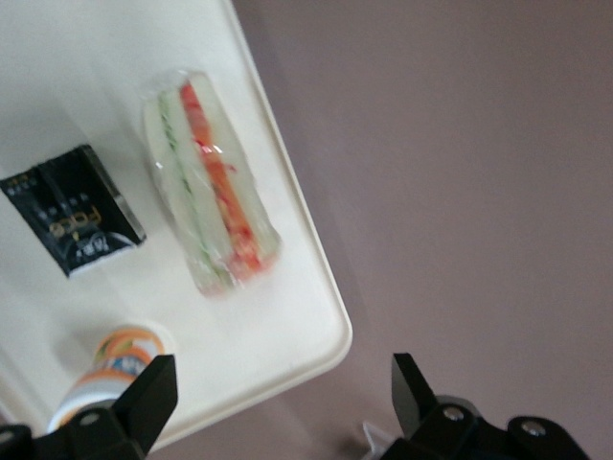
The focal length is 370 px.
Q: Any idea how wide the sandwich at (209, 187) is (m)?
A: 0.058 m
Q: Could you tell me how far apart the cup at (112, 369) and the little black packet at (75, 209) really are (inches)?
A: 4.1 in
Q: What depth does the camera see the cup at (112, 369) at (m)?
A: 0.235 m
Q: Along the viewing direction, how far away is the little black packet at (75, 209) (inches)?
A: 9.2 in
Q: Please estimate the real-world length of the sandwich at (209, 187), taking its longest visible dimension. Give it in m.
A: 0.134 m
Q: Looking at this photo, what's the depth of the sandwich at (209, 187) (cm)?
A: 22.6 cm
